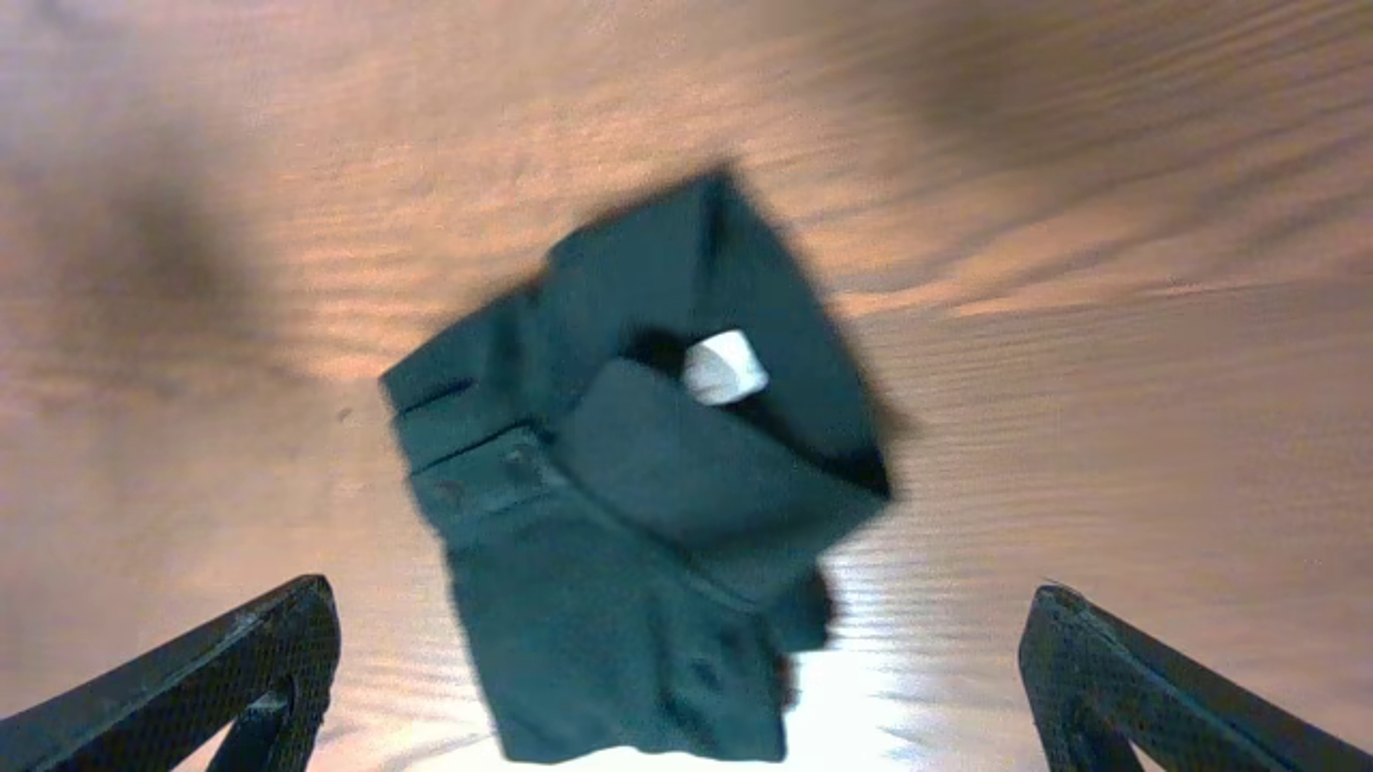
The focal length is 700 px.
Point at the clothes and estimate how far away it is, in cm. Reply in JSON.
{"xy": [646, 494], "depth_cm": 27.3}
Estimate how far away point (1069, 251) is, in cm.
28.2
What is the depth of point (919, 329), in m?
0.296
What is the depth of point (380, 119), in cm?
36.3
